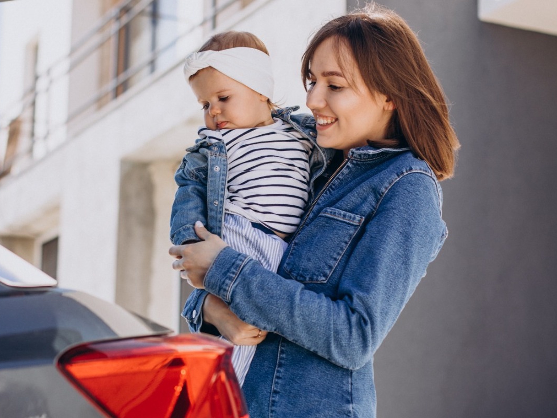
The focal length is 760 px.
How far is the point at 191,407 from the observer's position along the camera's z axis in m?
1.16

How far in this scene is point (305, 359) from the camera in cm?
164

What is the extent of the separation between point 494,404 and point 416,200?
10.9 feet

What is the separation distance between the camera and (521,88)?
4977 mm

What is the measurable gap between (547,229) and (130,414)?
431 cm

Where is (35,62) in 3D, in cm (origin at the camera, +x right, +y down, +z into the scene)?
(-404, -244, 1266)

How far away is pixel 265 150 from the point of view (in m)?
2.01

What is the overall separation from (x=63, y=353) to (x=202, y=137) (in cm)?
108

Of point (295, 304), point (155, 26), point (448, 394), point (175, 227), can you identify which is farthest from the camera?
point (155, 26)

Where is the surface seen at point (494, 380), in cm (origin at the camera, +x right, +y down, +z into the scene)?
(130, 103, 461)

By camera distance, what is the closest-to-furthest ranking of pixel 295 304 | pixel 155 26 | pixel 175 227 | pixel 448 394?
1. pixel 295 304
2. pixel 175 227
3. pixel 448 394
4. pixel 155 26

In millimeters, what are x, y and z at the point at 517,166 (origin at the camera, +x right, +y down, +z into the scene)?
(1521, -268, 4875)

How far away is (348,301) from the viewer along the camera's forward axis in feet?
5.09

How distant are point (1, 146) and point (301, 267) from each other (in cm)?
1040

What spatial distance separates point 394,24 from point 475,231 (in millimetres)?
2969

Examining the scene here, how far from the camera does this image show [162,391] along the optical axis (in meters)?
1.14

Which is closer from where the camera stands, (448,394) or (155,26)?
(448,394)

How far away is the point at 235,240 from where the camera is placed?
189 centimetres

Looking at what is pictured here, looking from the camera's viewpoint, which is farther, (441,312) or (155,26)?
(155,26)

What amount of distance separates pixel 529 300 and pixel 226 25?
301 cm

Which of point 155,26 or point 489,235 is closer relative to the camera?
point 489,235

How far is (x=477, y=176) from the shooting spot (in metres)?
4.71

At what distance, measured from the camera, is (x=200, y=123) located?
618 cm
